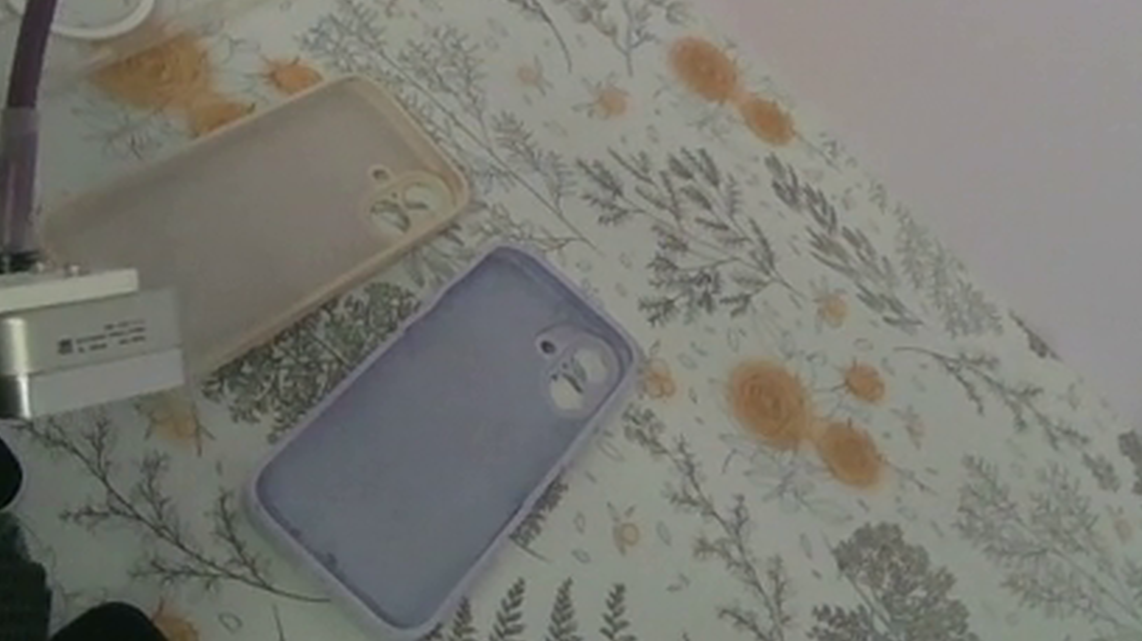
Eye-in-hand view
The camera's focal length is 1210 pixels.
open gripper how much for the lavender phone case?
=> 3.0 inches.
distance from camera to the lavender phone case?
=> 15.9 inches.
